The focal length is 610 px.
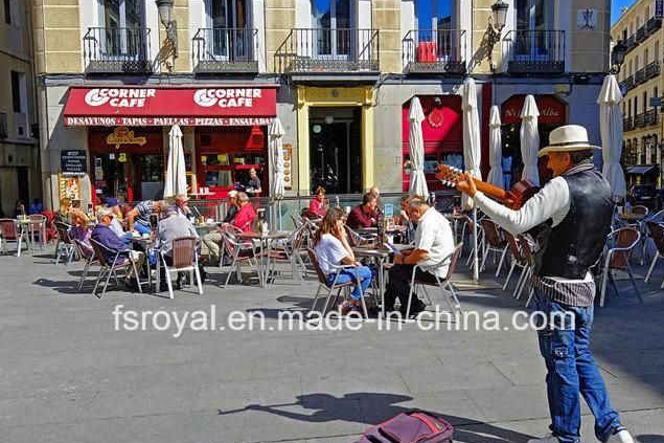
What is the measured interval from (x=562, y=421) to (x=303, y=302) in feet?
16.4

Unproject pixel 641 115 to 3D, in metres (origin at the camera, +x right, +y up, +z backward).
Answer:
(22.15, 7.55, -43.31)

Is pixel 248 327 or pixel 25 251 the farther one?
pixel 25 251

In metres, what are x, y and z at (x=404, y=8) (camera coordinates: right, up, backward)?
(2.08, 6.10, -17.56)

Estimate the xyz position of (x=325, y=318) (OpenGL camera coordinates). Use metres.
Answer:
(-0.07, -1.13, -7.10)

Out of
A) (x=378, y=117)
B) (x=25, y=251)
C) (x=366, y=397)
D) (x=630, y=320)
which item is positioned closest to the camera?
(x=366, y=397)

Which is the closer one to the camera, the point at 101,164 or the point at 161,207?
the point at 161,207

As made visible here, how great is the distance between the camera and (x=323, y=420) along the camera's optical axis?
13.8 feet

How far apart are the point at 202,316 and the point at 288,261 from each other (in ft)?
9.79

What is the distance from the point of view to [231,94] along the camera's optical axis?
55.6 ft

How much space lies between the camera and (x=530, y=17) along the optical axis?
1799cm

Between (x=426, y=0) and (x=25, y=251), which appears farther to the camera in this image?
(x=426, y=0)

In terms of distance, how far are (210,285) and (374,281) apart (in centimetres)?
311

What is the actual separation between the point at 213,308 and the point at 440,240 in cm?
309

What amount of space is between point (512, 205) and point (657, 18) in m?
45.7

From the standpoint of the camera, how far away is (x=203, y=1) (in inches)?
677

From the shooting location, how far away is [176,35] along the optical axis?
16.8 m

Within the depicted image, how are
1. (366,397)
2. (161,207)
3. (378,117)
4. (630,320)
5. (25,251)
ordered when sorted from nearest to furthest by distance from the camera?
(366,397)
(630,320)
(161,207)
(25,251)
(378,117)

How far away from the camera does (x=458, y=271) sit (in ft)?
33.9

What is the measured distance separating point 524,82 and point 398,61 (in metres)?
3.75

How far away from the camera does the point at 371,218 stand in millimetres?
10950

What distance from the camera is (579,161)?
3.51m

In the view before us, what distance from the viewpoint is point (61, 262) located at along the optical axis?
1272 cm
